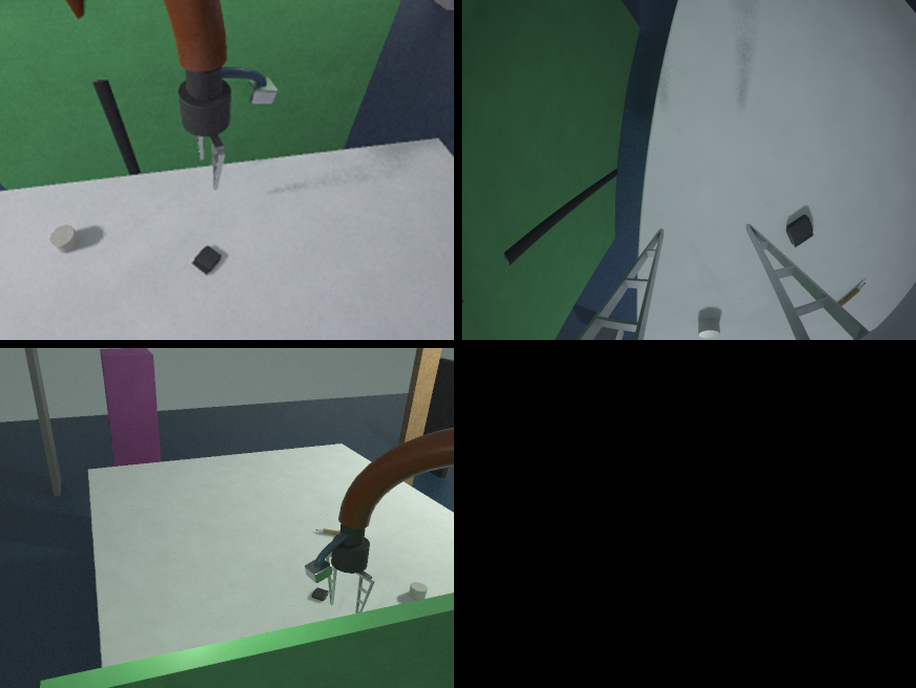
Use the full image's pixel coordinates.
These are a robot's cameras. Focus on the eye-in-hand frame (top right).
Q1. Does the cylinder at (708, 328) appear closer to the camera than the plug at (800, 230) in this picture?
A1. No.

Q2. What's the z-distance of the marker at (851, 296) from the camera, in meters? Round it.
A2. That's 0.25 m.

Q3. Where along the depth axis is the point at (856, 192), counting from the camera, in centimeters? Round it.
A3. I'd estimate 19 cm.

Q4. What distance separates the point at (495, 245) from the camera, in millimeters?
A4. About 216 mm.

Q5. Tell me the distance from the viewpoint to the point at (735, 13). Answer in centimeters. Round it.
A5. Approximately 15 cm.

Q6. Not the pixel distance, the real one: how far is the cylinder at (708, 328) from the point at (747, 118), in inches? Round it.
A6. They're about 13 in apart.

